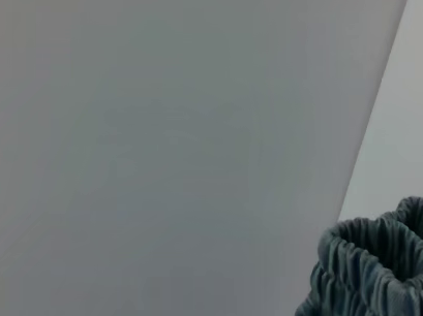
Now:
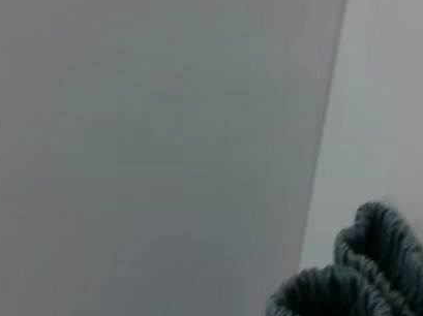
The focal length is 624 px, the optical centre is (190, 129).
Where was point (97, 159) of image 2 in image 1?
[123, 275]
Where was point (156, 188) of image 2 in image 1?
[169, 308]
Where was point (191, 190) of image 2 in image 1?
[199, 315]
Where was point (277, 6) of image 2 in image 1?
[295, 171]
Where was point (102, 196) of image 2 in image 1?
[121, 309]
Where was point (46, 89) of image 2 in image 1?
[91, 210]
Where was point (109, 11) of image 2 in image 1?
[155, 156]
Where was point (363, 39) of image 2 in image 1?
[363, 214]
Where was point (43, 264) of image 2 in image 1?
out of view
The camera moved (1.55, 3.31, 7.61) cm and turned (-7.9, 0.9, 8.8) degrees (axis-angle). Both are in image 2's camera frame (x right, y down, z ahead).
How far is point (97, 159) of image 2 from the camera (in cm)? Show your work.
In image 1: (123, 275)
Lens distortion: small
With the camera's turn undone = (123, 275) rotated by (7.9, -0.9, -8.8) degrees = (131, 196)
Parallax in y = 196 − 159 = 37 px
Pixels from centre = 196 − 129 = 67 px
Depth = (focal length × move down − pixels from centre × move ahead) / parallax = (624 × 3.31 − 67 × 7.61) / 37 = (2065.44 − 509.87) / 37 = 1555.57 / 37 = 42.0 cm
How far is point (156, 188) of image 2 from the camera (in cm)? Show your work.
In image 1: (169, 308)
Lens distortion: small
With the camera's turn undone = (169, 308) rotated by (7.9, -0.9, -8.8) degrees = (180, 220)
Parallax in y = 220 − 188 = 32 px
Pixels from centre = 220 − 129 = 91 px
Depth = (focal length × move down − pixels from centre × move ahead) / parallax = (624 × 3.31 − 91 × 7.61) / 32 = (2065.44 − 692.51) / 32 = 1372.93 / 32 = 42.9 cm
